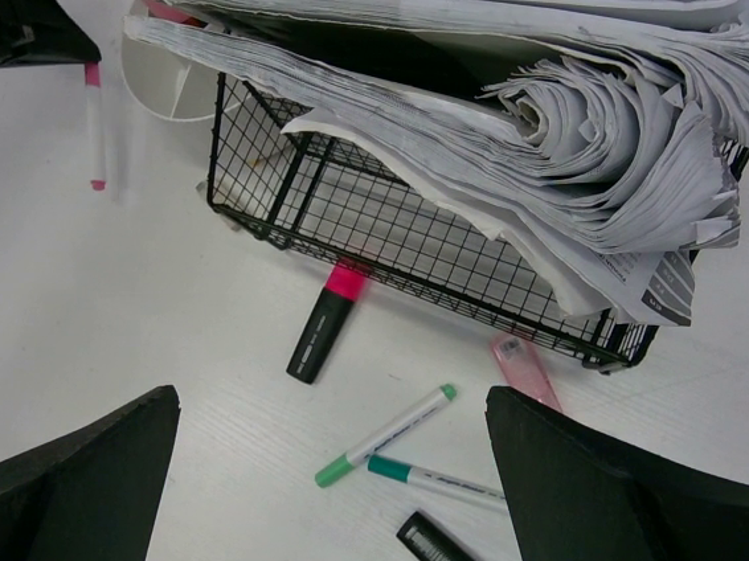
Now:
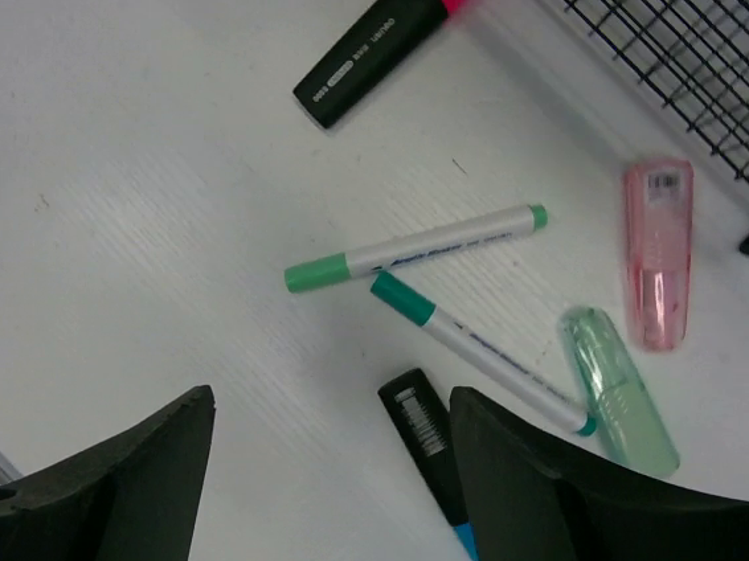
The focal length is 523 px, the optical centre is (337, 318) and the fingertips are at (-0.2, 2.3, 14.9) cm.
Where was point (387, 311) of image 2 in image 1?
[383, 480]
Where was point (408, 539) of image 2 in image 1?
out of view
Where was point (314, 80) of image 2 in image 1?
[294, 362]
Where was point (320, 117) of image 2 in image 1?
[305, 379]
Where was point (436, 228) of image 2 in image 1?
[393, 418]
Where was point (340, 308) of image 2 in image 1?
[356, 488]
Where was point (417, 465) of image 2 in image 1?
out of view
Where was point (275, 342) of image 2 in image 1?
[325, 522]
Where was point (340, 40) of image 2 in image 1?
[301, 335]
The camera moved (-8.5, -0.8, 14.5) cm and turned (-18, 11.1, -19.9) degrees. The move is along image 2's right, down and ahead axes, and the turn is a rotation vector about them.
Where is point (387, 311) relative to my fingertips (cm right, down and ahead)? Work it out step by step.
In image 1: (383, 480)
Lens distortion: small
Corrected for the turn = (383, 480) rotated by (18, -11.1, 19.9) degrees = (255, 303)
Disparity in x = 255 − 387 = -132 px
Pixels from centre = 255 − 337 = -82 px
Depth = (focal length × move right − pixels from centre × move ahead) ÷ disparity = (523 × (-8.5) − (-82) × 14.5) ÷ (-132) = (-4445.5 − (-1189)) ÷ (-132) = -3256.5 ÷ (-132) = 24.7 cm
Right of the camera = (x − centre x) × depth ÷ focal length = (387 − 337) × 24.7 ÷ 523 = 2.4 cm
Down from the camera = (y − centre y) × depth ÷ focal length = (311 − 318) × 24.7 ÷ 523 = -0.3 cm
Offset = (right, down, depth) − fingertips = (2.4, -0.3, 24.7) − (-0.2, 2.3, 14.9) = (2.6, -2.6, 9.8) cm
Between the fingers? no
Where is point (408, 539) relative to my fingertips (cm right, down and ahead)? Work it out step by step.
In image 1: out of view, so can't triangulate
Depth ≈ 25.8 cm
Right of the camera = (x − centre x) × depth ÷ focal length = (408 − 337) × 25.8 ÷ 523 = 3.5 cm
Down from the camera = (y − centre y) × depth ÷ focal length = (539 − 318) × 25.8 ÷ 523 = 10.9 cm
Offset = (right, down, depth) − fingertips = (3.5, 10.9, 25.8) − (-0.2, 2.3, 14.9) = (3.7, 8.6, 10.9) cm
Between the fingers? no
